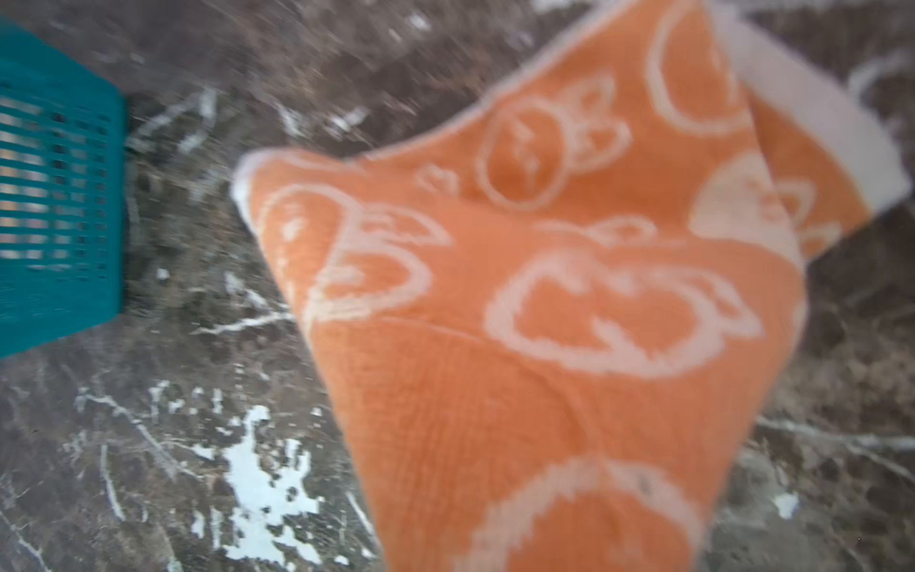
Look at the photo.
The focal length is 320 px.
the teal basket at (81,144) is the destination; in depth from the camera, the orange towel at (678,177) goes farther
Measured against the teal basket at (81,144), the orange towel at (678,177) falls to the right in the image.
